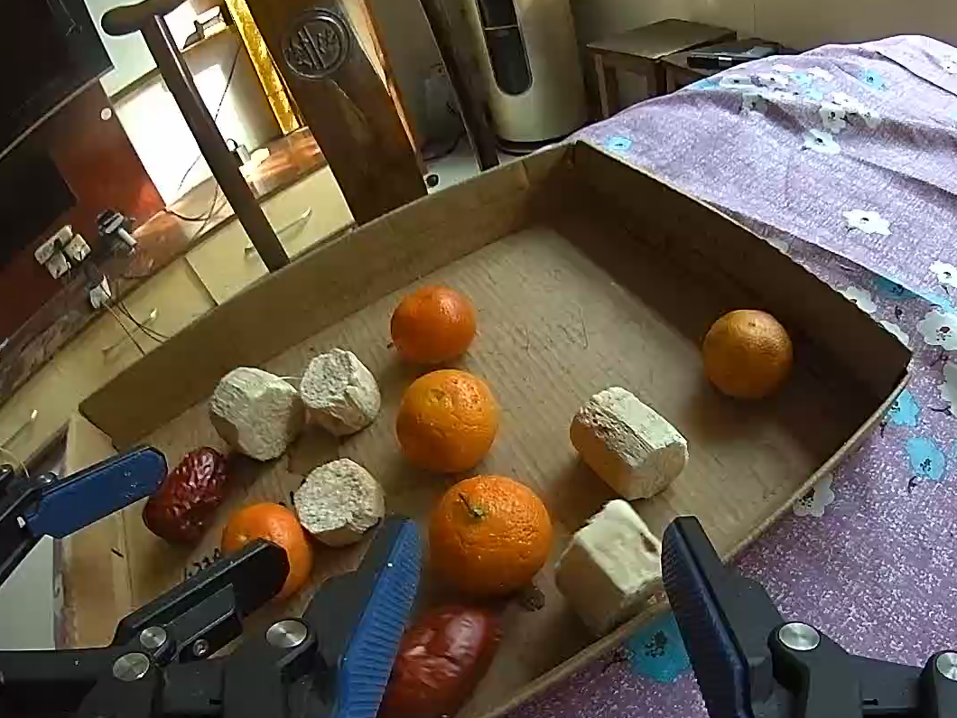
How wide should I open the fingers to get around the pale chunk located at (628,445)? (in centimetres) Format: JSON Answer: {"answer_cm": 3.7}
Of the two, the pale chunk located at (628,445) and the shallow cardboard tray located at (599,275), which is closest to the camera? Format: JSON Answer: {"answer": "pale chunk"}
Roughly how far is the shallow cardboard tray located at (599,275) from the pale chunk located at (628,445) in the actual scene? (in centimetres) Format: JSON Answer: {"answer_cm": 11.4}
